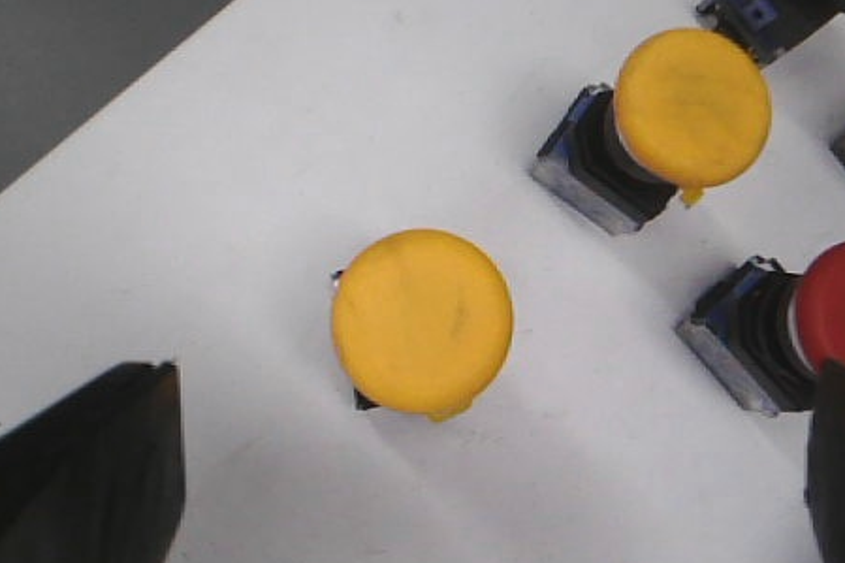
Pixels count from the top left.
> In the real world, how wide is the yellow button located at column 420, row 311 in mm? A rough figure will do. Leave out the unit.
36
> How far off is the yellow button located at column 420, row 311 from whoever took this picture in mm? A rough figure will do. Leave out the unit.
188
